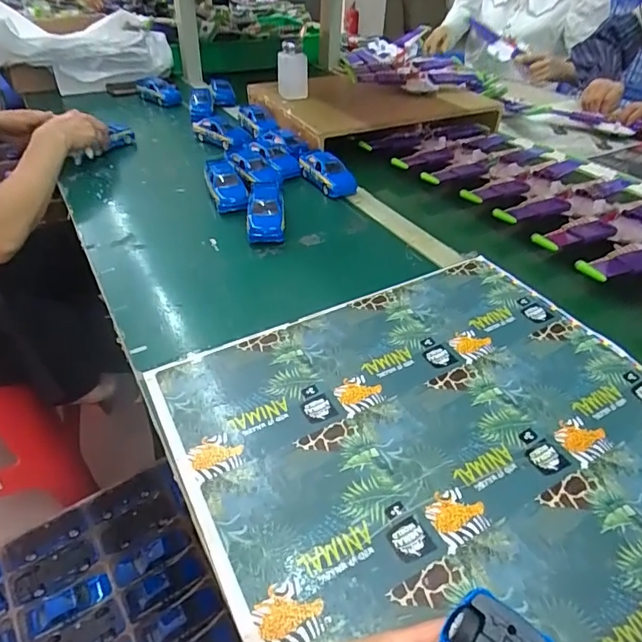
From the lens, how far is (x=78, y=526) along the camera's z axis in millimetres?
919

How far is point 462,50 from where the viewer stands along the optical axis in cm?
167.6

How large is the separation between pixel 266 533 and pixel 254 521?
13mm

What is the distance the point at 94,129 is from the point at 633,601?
999 mm

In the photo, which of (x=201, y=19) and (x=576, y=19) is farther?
(x=201, y=19)

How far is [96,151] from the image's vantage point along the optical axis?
0.940m

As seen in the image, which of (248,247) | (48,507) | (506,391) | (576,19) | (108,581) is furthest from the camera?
(576,19)

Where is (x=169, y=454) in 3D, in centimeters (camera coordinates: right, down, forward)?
(-13.2, 11.6, 41.8)

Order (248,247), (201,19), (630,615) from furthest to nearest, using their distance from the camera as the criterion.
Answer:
(201,19) > (248,247) > (630,615)

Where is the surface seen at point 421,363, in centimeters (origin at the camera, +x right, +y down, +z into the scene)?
(10.5, 4.5, 50.2)

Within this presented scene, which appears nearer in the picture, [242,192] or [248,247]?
[248,247]

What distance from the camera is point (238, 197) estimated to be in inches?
29.23

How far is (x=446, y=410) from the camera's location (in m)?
0.455

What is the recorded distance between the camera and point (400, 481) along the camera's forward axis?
1.300 feet

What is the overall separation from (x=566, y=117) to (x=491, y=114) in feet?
0.616

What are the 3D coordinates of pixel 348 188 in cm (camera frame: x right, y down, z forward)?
(4.7, -22.2, 80.7)

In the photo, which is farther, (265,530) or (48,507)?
(48,507)

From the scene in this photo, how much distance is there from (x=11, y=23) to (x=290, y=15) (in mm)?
983

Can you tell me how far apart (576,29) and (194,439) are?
1.674 meters

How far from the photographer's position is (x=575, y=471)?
40.5 cm

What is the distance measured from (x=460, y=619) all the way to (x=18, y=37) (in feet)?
5.017

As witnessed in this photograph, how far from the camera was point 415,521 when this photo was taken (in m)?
0.370

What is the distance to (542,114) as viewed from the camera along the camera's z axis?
3.457 feet
